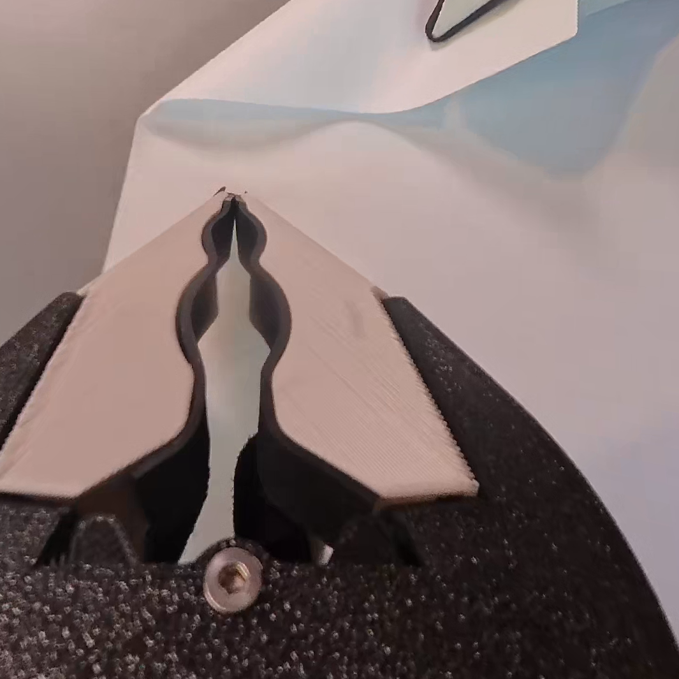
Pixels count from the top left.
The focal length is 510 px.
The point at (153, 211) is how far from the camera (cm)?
It's about 14.5 centimetres away.
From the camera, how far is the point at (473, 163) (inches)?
Roughly 6.5 inches.
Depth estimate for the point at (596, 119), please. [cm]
It's roughly 17.2 centimetres from the lens.
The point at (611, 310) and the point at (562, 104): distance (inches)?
Best guess: 2.6 inches.
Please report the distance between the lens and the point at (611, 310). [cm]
Around 17.9 centimetres.
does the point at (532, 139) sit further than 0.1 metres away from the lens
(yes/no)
Yes
